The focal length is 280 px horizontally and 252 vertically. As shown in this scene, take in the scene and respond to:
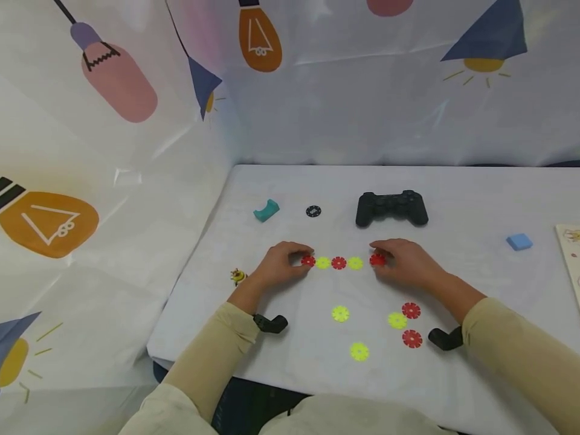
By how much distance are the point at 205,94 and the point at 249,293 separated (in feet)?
1.562

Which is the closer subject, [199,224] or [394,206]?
[394,206]

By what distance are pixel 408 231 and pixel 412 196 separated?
0.086m

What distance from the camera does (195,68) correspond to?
0.567 metres

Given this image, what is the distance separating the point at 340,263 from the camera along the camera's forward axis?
603 millimetres

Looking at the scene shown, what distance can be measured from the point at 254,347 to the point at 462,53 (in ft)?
2.346

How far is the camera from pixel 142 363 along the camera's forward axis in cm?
57.6

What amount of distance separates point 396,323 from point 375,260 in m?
0.138

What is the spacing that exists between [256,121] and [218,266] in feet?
1.377

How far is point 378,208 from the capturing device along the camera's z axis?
62.1 centimetres

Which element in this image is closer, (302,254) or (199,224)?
(302,254)

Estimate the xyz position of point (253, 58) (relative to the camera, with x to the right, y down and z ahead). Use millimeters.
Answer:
(-76, -369, 581)

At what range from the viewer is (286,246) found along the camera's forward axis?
0.590 meters

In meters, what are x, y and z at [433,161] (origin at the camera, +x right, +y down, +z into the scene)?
(0.375, -0.162, 0.725)

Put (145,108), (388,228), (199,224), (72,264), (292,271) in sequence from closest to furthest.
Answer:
1. (72,264)
2. (145,108)
3. (292,271)
4. (388,228)
5. (199,224)

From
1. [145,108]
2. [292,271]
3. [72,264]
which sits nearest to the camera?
[72,264]

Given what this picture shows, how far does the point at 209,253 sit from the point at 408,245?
453 mm

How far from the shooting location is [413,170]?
28.43 inches

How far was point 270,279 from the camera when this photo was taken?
0.542 metres

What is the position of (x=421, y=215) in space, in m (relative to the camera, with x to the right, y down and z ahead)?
(0.291, -0.005, 0.611)

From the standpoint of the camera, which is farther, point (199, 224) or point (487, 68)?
point (199, 224)

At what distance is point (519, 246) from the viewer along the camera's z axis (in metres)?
0.541

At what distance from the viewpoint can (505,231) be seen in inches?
22.48
